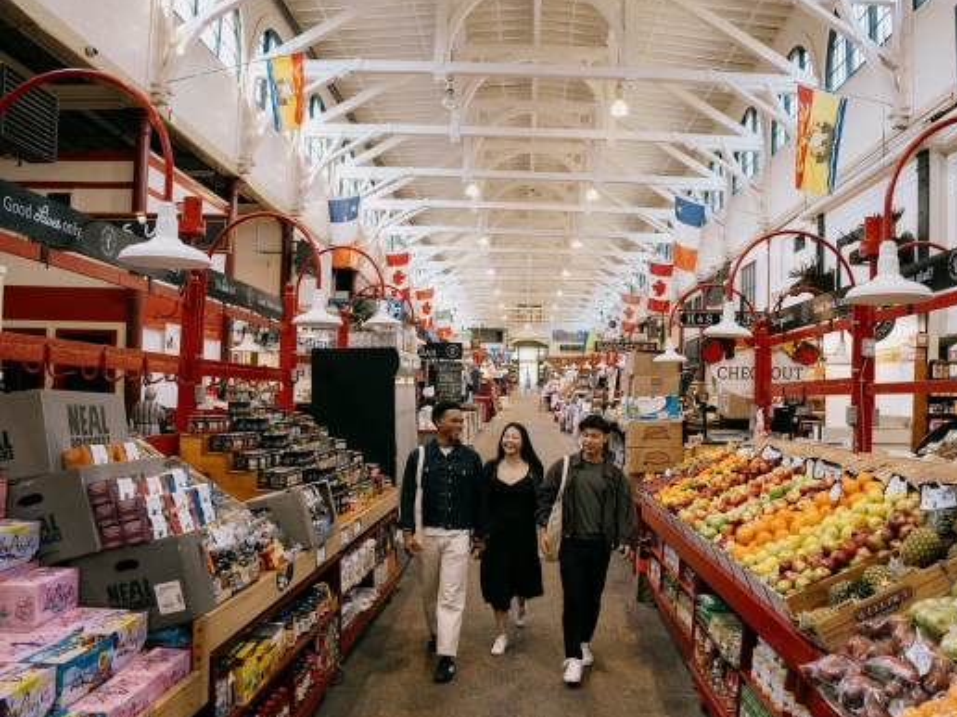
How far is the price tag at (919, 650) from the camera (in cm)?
205.1
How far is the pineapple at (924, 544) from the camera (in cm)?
272.5
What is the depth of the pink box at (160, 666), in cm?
234.4
